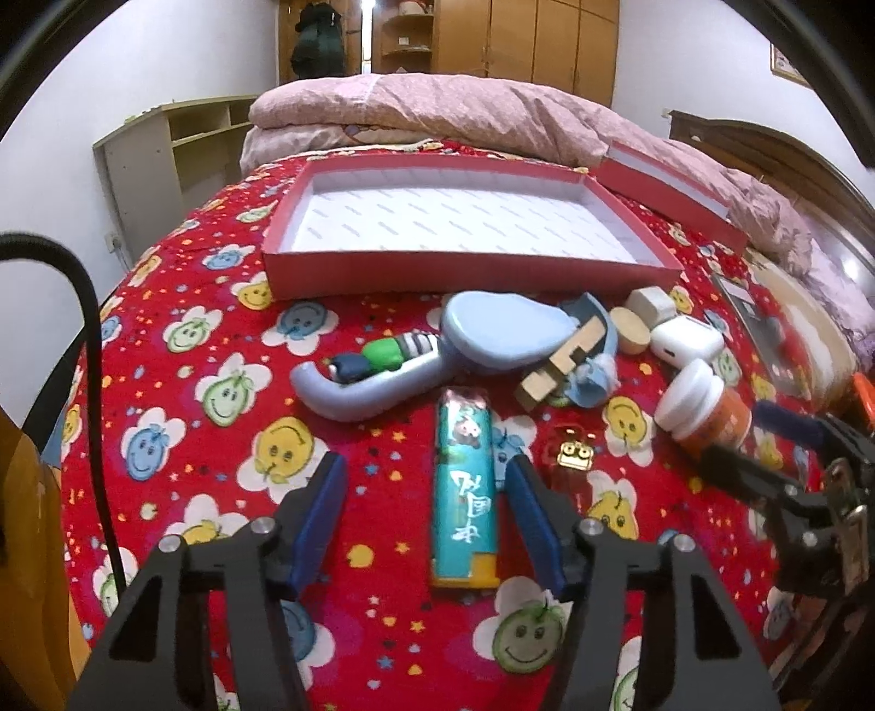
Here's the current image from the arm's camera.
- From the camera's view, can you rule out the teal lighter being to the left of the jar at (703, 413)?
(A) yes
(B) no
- (B) no
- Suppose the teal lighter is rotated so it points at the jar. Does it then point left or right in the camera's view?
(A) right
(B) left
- (A) right
